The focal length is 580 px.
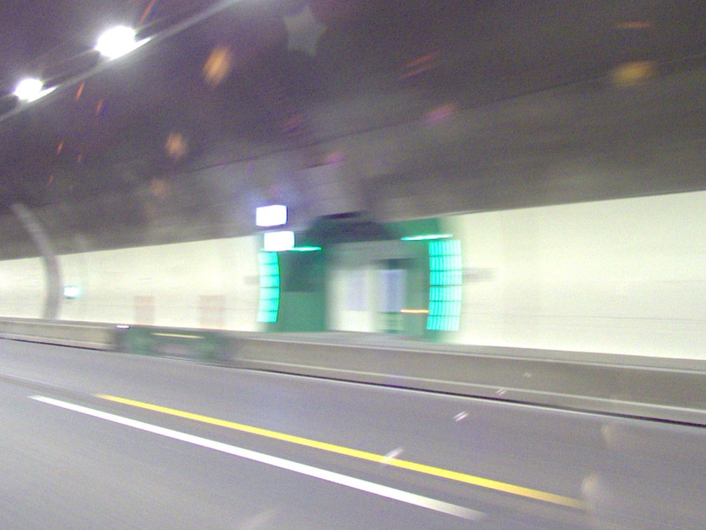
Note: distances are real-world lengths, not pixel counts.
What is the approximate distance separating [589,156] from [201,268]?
42.6ft

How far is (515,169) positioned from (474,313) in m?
3.30

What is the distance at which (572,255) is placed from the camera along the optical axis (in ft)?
40.0

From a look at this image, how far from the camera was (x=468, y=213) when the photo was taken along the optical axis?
43.6ft

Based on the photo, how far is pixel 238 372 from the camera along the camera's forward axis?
37.8ft

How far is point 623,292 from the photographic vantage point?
38.1 ft

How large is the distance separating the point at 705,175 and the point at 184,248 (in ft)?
50.2

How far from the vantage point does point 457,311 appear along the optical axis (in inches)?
542

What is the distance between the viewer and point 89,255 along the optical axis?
24.0 m

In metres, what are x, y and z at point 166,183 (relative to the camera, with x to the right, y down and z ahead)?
(-6.02, -2.57, 18.51)

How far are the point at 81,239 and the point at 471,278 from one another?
57.5ft

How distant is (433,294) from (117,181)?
39.5ft

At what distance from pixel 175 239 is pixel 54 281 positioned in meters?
10.1

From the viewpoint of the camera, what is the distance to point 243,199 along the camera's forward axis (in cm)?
1715

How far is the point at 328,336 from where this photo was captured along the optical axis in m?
17.6

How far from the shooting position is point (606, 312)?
11.8 meters

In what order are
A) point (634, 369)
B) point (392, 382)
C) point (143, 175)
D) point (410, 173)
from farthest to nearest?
point (143, 175)
point (410, 173)
point (634, 369)
point (392, 382)

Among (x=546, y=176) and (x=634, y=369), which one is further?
(x=546, y=176)

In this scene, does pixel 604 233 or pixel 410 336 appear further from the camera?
pixel 410 336

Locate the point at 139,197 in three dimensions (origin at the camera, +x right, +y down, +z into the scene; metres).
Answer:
(-7.41, -2.28, 19.81)

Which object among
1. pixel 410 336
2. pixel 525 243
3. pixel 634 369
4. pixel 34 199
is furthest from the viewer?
pixel 34 199

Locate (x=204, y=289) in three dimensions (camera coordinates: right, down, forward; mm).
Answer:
(-5129, 822, 19743)
